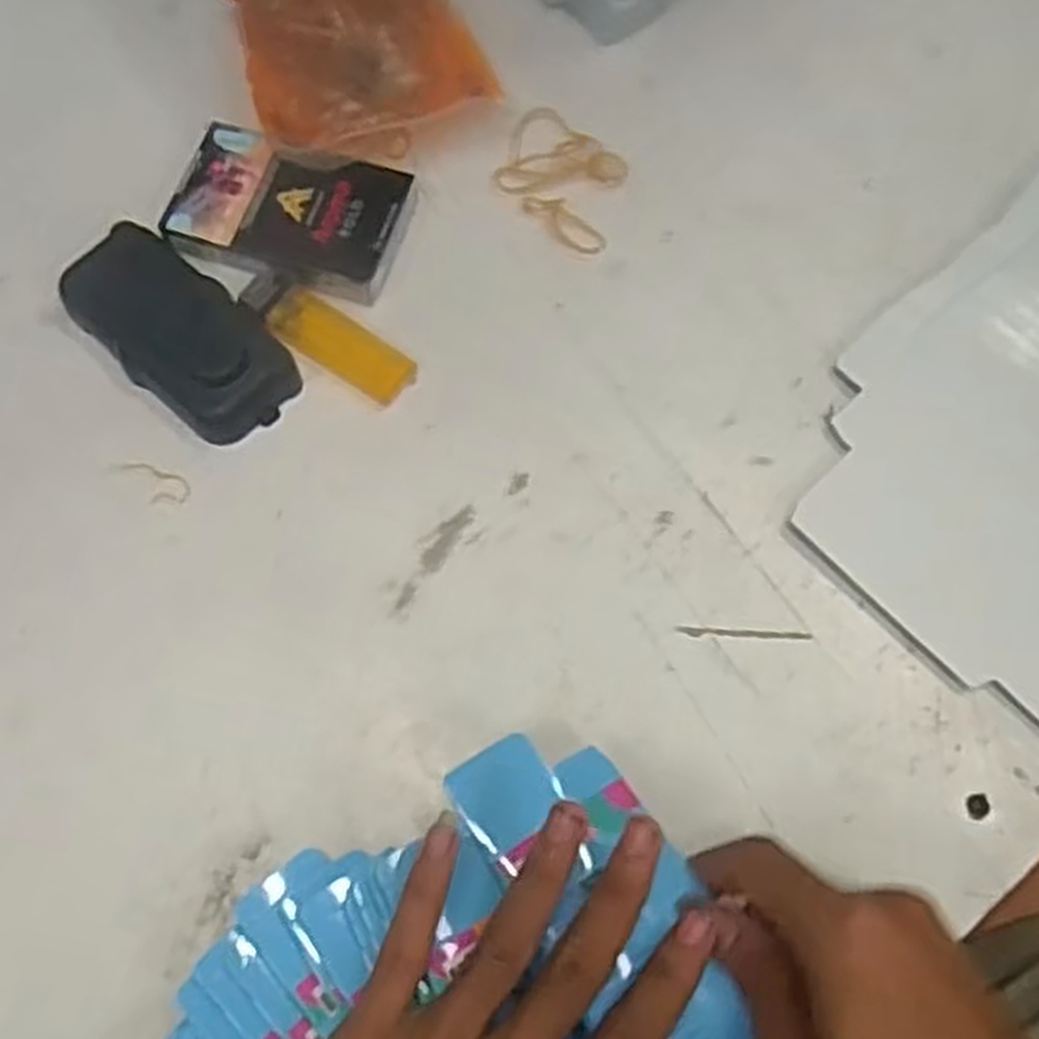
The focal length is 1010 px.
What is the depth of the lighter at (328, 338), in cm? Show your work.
Endpoints: (248, 284), (405, 389)
Real span: about 8.1 cm
Span in pixels = sqrt((405 - 248)^2 + (389 - 284)^2) = 189 px
Distance = focal length * real span / span in pixels = 1010 * 8.1 / 189 = 43.3 cm
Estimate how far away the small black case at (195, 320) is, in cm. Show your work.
Endpoints: (84, 255), (278, 419)
Real span: about 10.8 cm
Span in pixels = sqrt((278 - 84)^2 + (419 - 255)^2) = 254 px
Distance = focal length * real span / span in pixels = 1010 * 10.8 / 254 = 42.9 cm
